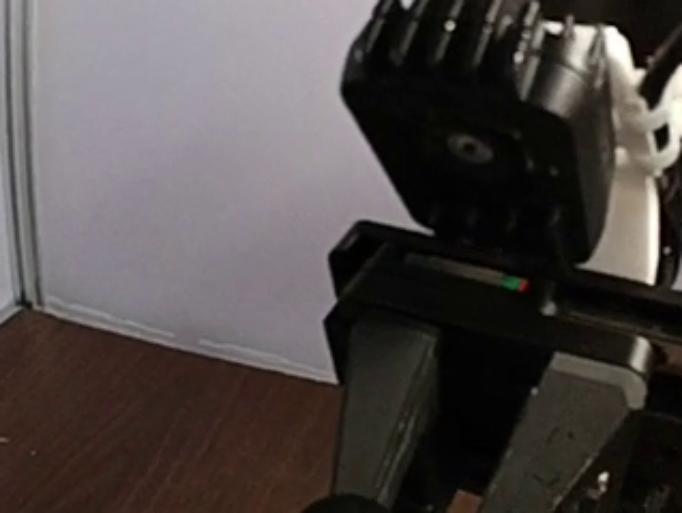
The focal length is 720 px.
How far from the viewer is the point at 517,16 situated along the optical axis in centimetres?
9.2

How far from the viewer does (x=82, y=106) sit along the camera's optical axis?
77.2 centimetres

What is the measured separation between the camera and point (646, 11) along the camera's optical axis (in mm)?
165

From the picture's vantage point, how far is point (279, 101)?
0.712 metres

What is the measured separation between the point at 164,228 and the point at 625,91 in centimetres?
73.3

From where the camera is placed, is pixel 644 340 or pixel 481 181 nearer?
pixel 481 181

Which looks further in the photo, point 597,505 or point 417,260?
point 417,260

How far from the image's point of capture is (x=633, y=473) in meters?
0.159

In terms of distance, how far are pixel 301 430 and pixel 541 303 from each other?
1.836 ft

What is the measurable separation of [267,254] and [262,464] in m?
0.241

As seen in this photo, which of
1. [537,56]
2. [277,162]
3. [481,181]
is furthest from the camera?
[277,162]

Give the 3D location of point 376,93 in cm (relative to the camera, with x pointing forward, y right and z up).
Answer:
(9.8, 0.5, 2.2)

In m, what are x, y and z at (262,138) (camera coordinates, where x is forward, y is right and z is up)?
(0.731, -0.080, 0.121)

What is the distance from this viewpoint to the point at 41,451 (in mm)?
605

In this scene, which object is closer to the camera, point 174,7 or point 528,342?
point 528,342

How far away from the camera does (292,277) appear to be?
0.781m

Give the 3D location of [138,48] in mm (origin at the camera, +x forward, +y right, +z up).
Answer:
(729, -218, 220)

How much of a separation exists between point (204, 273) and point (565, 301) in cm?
68.6

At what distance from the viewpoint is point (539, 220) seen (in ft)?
0.369

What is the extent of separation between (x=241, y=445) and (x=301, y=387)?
11.4 cm

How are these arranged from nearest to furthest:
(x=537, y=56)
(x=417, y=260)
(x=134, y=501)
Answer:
(x=537, y=56)
(x=417, y=260)
(x=134, y=501)

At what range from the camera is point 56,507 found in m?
0.545

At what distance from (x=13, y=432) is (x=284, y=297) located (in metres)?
0.323
